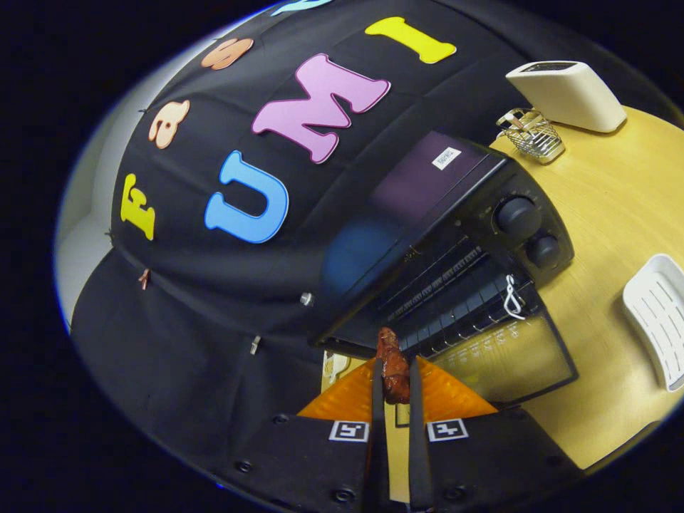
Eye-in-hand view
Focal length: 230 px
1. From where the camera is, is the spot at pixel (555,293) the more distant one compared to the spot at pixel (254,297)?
no
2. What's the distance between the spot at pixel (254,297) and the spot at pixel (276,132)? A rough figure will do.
In the real scene, the spot at pixel (254,297) and the spot at pixel (276,132) are separated by 71 cm, point to point.
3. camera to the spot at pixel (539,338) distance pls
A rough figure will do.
In this image, the depth of the spot at pixel (539,338) is roughly 19 cm.
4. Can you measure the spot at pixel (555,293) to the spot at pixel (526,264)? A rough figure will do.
The estimated distance from the spot at pixel (526,264) to the spot at pixel (555,293) is 9 cm.
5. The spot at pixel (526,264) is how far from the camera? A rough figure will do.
From the lens, the spot at pixel (526,264) is about 18 cm away.
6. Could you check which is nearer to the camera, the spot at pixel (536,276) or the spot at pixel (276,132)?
From the camera's viewpoint, the closer of the spot at pixel (536,276) and the spot at pixel (276,132) is the spot at pixel (536,276).
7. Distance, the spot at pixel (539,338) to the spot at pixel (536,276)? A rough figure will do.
The spot at pixel (536,276) lies at a distance from the spot at pixel (539,338) of about 9 cm.
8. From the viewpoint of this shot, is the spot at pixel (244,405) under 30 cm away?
no
